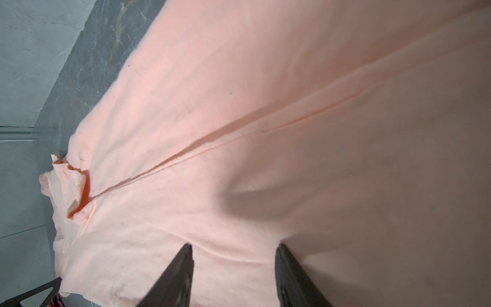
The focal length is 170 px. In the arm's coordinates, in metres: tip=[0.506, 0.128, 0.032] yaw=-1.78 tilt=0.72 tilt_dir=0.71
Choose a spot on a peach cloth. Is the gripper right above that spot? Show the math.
Peach cloth: at (292, 122)
Where the gripper would land: (246, 240)
Gap right in the picture ≈ 0.027 m
Gap up in the picture ≈ 0.065 m
Picture right, in the arm's axes = (cos(yaw), sin(yaw)) = (cos(-1.78), sin(-1.78)) = (-0.208, -0.978)
Picture up, in the arm's axes = (-sin(yaw), cos(yaw)) = (0.978, -0.208)
Move = gap right × picture right + gap up × picture up = 0.027 × (-0.208, -0.978) + 0.065 × (0.978, -0.208) = (0.058, -0.040) m
Goal = tip + move = (0.506, 0.128) + (0.058, -0.040) = (0.564, 0.088) m
Length of the move = √(0.058² + (-0.040)²) = 0.070 m
Lined up (within 0.02 m)? 0.070 ≥ 0.02, so no
